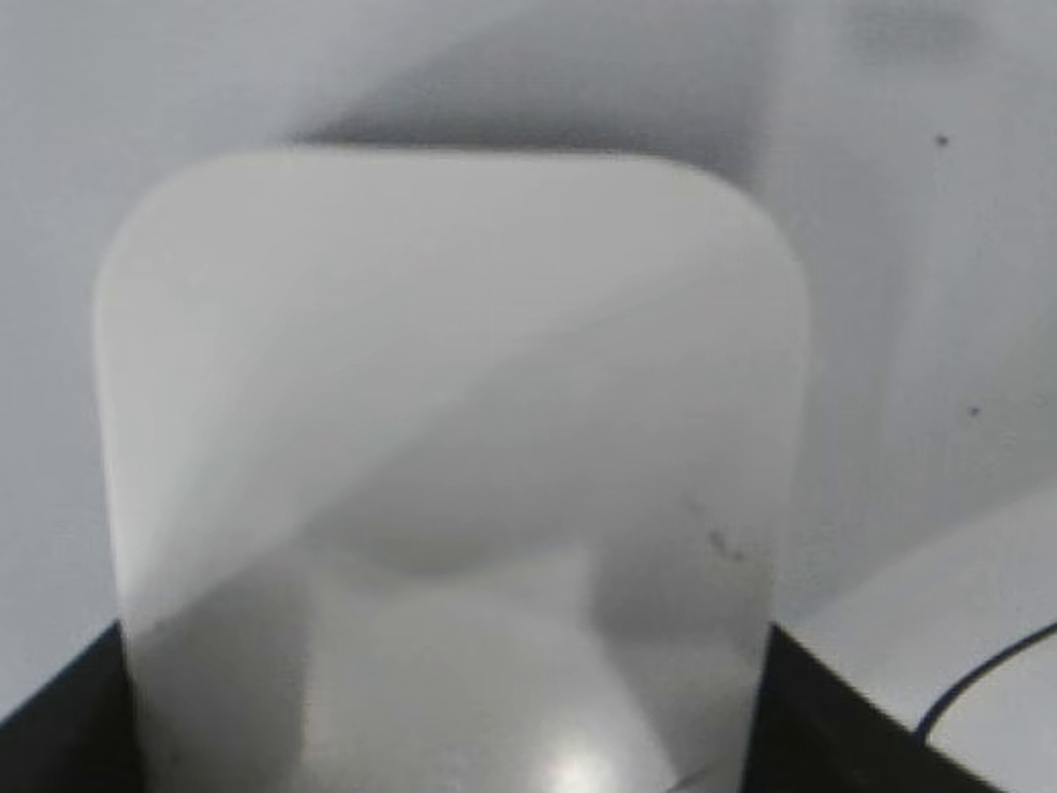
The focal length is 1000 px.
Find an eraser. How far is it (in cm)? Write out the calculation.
Position in the image: (446, 511)
Edges: (115, 563), (771, 563)
Apparent span = 771 - 115 = 656 px
True span: about 6.0 cm
Depth = focal length * true span / apparent span = 1000 * 6.0 / 656 = 9.1 cm
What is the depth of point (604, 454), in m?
0.09
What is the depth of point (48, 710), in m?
0.09
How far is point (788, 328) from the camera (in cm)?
8.5
